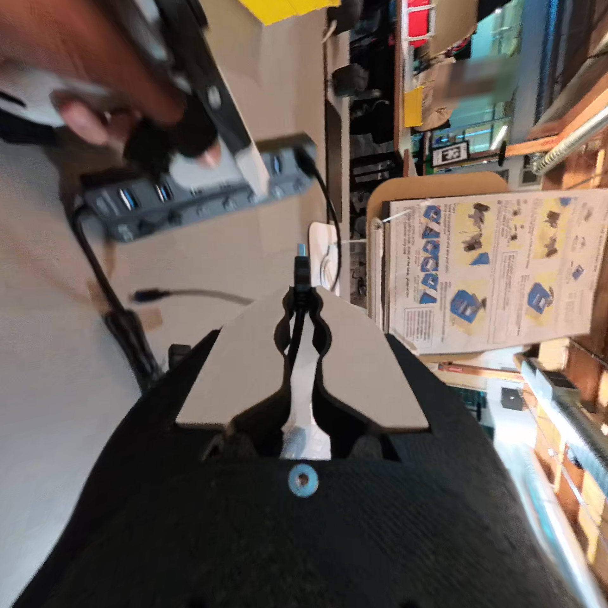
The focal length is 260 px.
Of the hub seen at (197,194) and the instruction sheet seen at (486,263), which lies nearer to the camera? hub
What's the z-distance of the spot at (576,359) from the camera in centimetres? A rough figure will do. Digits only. 436
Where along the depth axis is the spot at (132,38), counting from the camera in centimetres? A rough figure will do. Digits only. 11
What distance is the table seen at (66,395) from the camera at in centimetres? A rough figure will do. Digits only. 18
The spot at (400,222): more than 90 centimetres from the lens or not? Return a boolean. False
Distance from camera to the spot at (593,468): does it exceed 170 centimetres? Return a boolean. True
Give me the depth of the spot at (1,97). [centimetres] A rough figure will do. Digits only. 12
